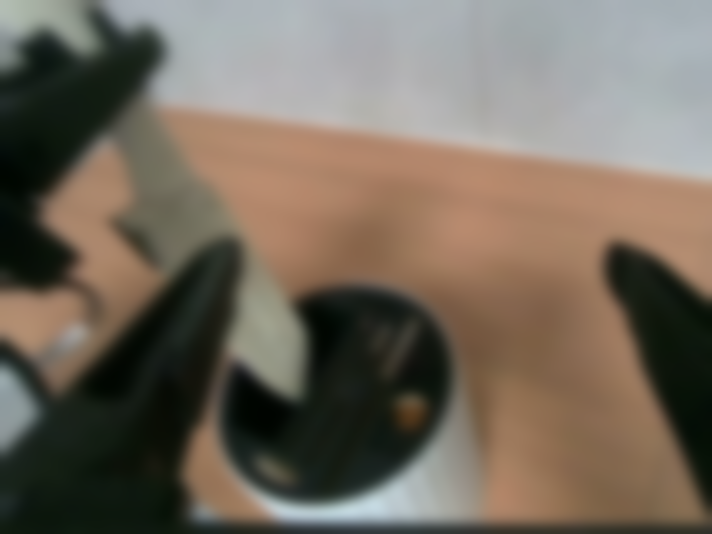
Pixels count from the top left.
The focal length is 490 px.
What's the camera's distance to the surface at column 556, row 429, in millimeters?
428 millimeters
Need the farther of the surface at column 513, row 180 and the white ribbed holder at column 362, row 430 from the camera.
The surface at column 513, row 180
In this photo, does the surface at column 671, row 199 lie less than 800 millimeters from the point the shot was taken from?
Yes
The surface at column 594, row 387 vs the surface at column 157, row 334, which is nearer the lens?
The surface at column 157, row 334
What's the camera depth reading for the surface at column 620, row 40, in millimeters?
535 millimeters
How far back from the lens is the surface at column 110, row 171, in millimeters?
1022 millimeters
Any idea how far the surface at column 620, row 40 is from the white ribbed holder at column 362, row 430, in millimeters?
535 millimeters
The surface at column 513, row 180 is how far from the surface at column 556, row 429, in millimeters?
369 millimeters
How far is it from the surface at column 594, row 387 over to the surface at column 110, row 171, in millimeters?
976 millimeters
